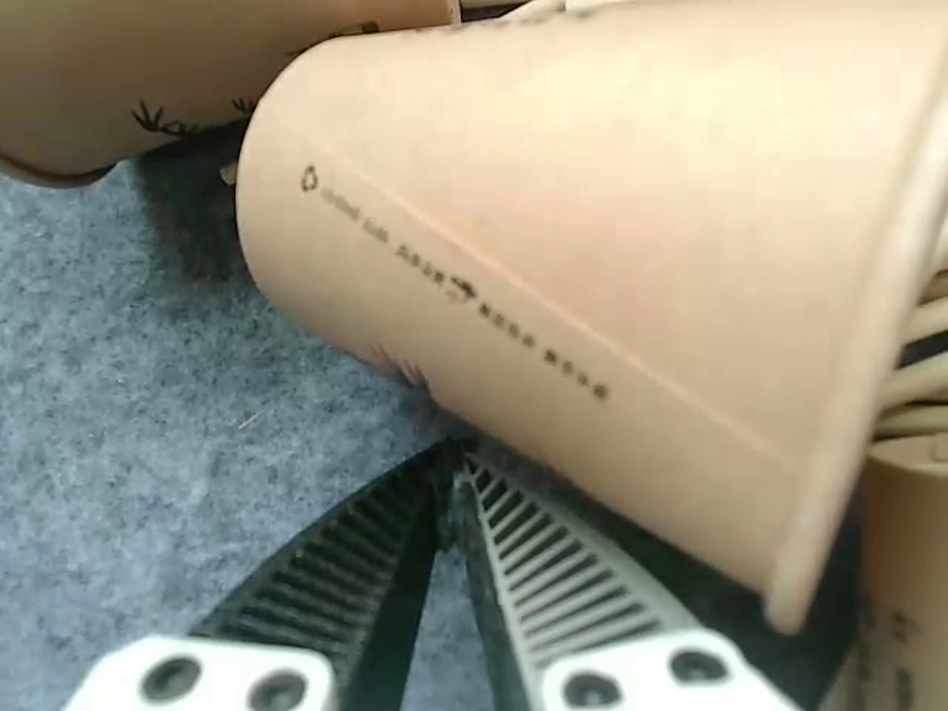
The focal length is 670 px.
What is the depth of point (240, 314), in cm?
15.5
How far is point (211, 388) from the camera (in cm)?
15.4
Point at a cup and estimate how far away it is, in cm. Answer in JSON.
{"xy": [594, 251], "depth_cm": 7.2}
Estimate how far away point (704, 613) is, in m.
0.12
